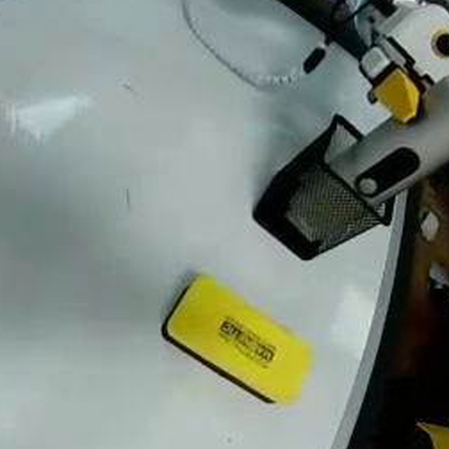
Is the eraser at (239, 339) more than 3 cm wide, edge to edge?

yes

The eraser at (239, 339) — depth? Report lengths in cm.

26.4 cm or so.

